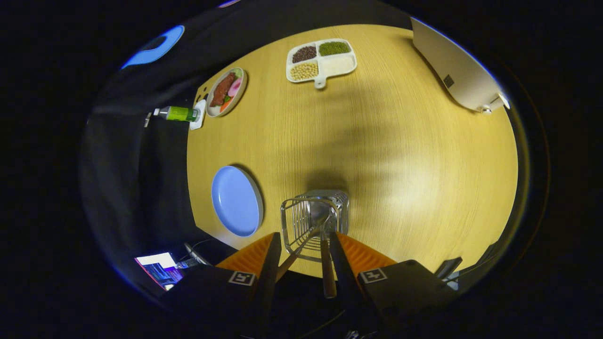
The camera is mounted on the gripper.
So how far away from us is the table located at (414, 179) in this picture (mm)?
191 mm.
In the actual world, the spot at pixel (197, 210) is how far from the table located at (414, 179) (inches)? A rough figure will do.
31 in.
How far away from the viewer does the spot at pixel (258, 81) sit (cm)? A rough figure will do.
33 cm.
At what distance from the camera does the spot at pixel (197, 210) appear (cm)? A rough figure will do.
56 cm.
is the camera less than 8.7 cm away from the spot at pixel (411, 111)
Nope.
